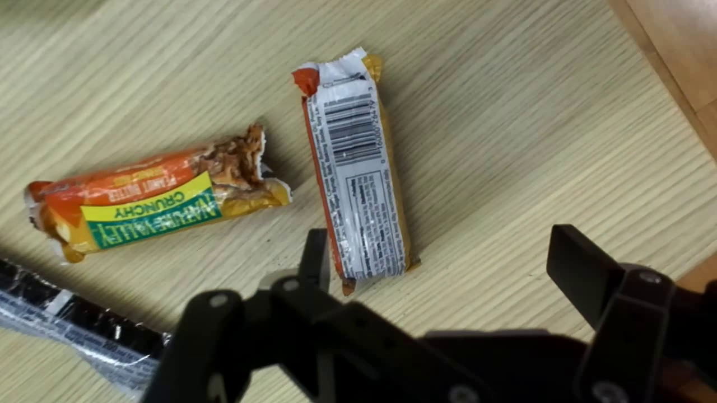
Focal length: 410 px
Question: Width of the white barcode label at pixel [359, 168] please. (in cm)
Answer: approximately 3.4 centimetres

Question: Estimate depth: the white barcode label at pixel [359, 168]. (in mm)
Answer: approximately 203 millimetres

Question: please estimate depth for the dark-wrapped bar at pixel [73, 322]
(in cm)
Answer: approximately 21.8 centimetres

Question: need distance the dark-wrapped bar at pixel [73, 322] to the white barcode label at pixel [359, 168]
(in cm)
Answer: approximately 17.3 centimetres

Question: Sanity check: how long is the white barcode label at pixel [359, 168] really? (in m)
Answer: approximately 0.102 metres

